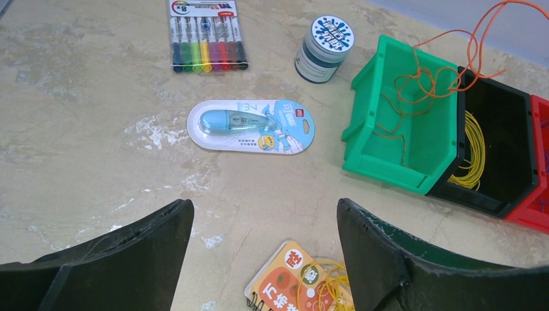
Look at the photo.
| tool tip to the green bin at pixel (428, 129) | 32.6 centimetres. |
